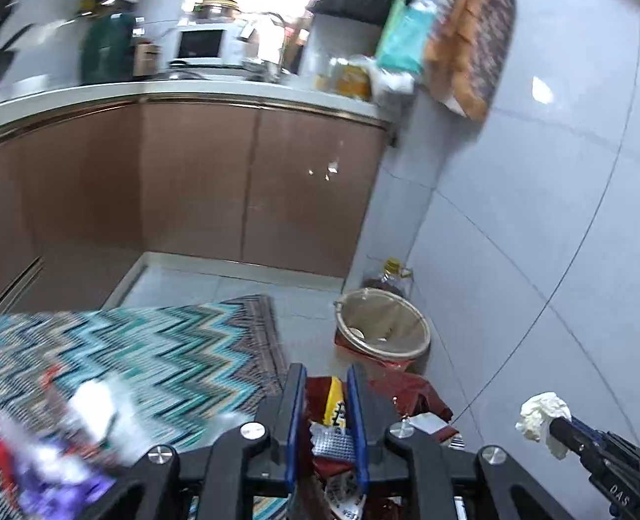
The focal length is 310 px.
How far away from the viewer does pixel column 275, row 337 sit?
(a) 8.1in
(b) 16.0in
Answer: (b)
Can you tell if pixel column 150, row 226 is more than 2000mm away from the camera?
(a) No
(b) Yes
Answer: (a)
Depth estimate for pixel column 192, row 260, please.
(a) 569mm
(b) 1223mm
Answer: (b)
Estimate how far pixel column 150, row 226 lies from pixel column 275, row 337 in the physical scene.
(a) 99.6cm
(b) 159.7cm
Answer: (a)
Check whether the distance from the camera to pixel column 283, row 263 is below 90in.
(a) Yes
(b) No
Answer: (a)
